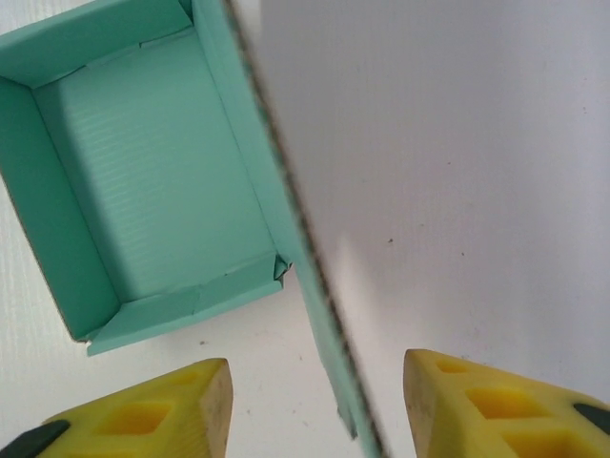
How far does the tray located at (153,182) lie from the point of view of this shot? 211 mm
how far away is pixel (562,292) from the camera in this shot 220 mm
Which is further into the scene, pixel (303,92) or pixel (471,404)? pixel (303,92)
